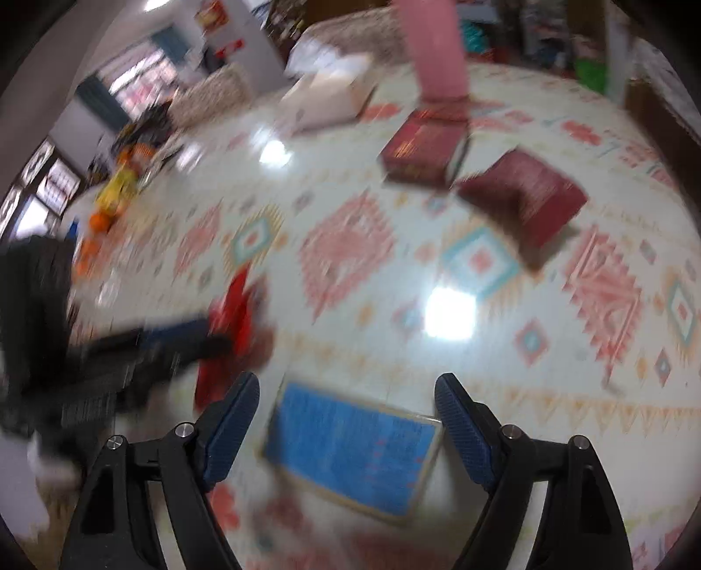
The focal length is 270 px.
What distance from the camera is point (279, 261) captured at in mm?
202

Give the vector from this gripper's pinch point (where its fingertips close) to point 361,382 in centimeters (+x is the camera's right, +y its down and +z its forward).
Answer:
(0.7, 0.7, 1.3)

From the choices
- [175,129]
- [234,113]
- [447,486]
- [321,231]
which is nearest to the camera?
[447,486]

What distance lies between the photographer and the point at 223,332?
14.9 cm

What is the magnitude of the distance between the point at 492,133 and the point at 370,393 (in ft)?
0.847

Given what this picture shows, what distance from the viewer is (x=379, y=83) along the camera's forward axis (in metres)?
0.319

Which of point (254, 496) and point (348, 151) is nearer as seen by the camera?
point (254, 496)

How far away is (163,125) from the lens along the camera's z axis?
2285 millimetres

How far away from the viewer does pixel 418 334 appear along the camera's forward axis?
14.4 cm

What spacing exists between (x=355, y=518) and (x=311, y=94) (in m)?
0.388

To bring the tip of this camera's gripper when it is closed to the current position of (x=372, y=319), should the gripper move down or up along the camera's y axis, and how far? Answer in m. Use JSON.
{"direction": "up", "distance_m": 0.027}

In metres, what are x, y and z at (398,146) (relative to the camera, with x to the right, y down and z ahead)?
(0.042, -0.125, 0.186)

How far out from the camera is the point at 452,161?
0.557 ft

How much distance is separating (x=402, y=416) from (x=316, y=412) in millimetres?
48

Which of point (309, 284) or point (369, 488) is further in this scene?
point (309, 284)

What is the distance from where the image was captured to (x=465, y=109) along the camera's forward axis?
0.740 feet

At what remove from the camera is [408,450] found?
0.118 m

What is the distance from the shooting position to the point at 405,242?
0.173 m

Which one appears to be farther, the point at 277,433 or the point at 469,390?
the point at 277,433

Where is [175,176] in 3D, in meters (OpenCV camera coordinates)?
(-0.347, -0.258, 0.424)

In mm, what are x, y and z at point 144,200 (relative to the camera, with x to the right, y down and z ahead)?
(-459, -232, 452)

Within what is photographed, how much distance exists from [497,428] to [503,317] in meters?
0.075

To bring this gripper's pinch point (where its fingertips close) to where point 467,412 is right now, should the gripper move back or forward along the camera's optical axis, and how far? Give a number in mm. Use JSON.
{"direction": "back", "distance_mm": 43}

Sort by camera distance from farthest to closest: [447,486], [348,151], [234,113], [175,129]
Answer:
[175,129] > [234,113] > [348,151] > [447,486]

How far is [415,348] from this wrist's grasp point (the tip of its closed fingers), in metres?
0.040

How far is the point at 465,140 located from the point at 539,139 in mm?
95

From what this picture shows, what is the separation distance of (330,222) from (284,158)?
147 millimetres
